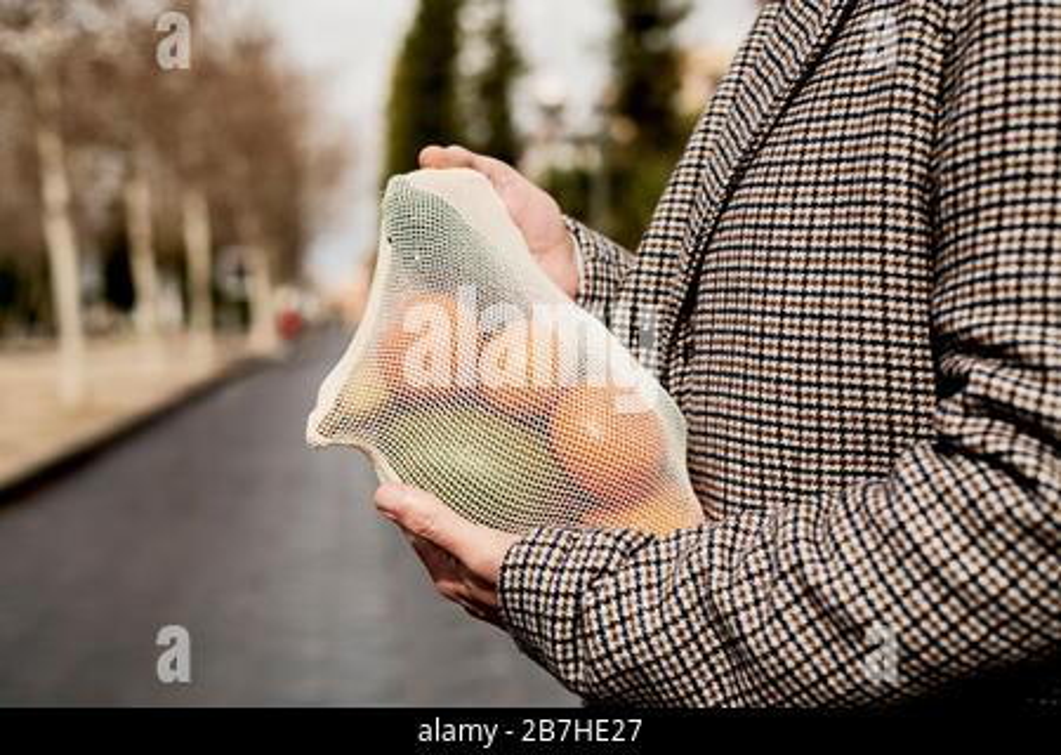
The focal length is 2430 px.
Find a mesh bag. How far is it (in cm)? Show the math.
Location: (496, 378)
Endpoints: (383, 260), (670, 529)
Size in the image = sqrt((670 - 383)^2 + (529 - 260)^2) = 393 px
Real size: about 24.8 cm
Depth = focal length * real size / size in the image = 2430 * 24.8 / 393 = 153.3 cm
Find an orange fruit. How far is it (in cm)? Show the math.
Location: (651, 513)
Endpoints: (583, 520), (699, 506)
Size in the image = sqrt((699 - 583)^2 + (520 - 506)^2) = 117 px
Real size: about 7.3 cm
Depth = focal length * real size / size in the image = 2430 * 7.3 / 117 = 151.6 cm
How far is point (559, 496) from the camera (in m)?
1.527
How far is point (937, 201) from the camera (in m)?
1.407
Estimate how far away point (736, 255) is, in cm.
153.2
